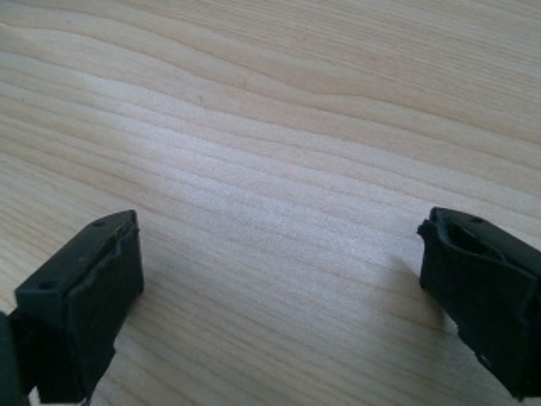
Please identify which of the point at (114,38) and the point at (205,213) is nearest the camera. Tell me briefly.
The point at (205,213) is in front.
Looking at this photo, would you say the point at (333,215) is nearer to the camera than the point at (16,78)? (yes/no)
yes
depth of the point at (151,198)
Round it. Tell me briefly.
Estimated at 4 inches.
how about the point at (191,340), is it farther than 9 inches from the camera
(yes/no)
no
Find the depth of the point at (259,335). Round it. Tell me briefly.
The camera is 4 inches from the point at (259,335).
